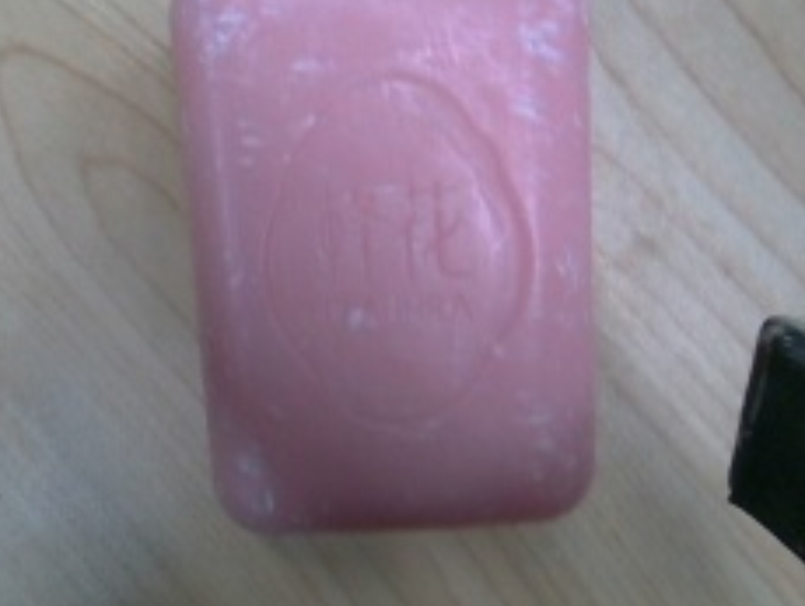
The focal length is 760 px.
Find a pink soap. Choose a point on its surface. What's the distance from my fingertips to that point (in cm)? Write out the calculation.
Where the fingertips would meet: at (377, 366), depth ≈ 11.2 cm
Pink soap: at (383, 236), depth ≈ 9.2 cm
Ahead = object depth - fingertip depth = 9.2 - 11.2 = -2.0 cm
Right of the fingertips ≈ -0.1 cm
Down from the fingertips ≈ -1.7 cm
Distance = √(ahead² + right² + down²) = √((-2.0)² + (-0.1)² + (-1.7)²) = 2.6 cm
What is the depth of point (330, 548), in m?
0.13
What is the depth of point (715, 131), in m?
0.12
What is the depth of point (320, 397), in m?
0.10
